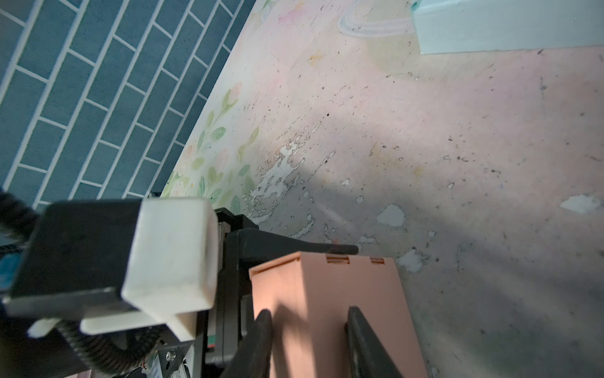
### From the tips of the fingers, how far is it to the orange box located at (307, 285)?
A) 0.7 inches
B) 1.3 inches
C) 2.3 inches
A) 0.7 inches

